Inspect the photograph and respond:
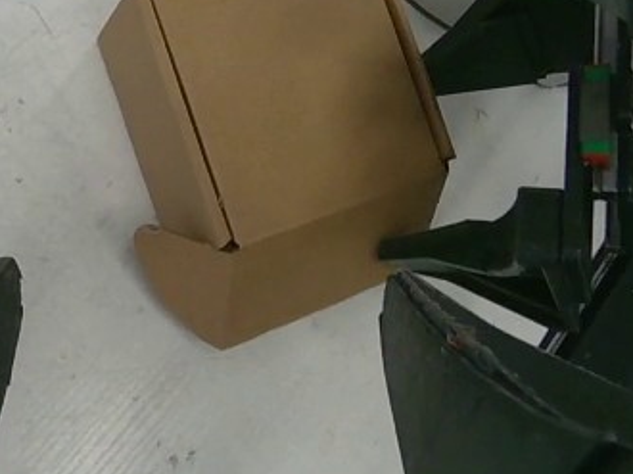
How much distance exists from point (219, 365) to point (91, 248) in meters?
0.08

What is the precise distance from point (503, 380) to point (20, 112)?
258 millimetres

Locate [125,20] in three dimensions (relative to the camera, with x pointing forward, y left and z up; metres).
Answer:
(0.278, 0.073, 0.083)

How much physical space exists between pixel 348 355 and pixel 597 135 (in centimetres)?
17.8

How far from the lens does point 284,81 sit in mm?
288

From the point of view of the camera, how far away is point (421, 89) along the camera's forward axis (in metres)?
0.32

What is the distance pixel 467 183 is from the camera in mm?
404

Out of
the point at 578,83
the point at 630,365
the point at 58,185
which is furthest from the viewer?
the point at 630,365

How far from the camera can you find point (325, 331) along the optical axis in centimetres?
35.6

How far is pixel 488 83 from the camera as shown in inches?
12.85

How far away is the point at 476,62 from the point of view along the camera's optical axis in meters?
0.32

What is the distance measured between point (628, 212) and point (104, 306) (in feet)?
0.65

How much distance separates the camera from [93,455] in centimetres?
29.9

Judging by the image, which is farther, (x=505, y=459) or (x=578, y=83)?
(x=578, y=83)

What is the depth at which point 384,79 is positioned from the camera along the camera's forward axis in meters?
0.31

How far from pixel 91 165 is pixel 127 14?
0.07 metres

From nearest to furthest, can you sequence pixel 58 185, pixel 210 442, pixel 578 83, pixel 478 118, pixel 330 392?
1. pixel 578 83
2. pixel 58 185
3. pixel 210 442
4. pixel 330 392
5. pixel 478 118

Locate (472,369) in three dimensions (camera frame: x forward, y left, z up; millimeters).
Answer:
(97, -19, -16)

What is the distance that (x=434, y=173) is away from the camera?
31.7 centimetres

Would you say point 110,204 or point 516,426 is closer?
point 516,426

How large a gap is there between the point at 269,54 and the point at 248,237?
0.07 meters

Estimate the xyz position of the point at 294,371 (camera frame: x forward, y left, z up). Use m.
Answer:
(0.346, 0.011, -0.060)

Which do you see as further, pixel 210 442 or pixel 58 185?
pixel 210 442
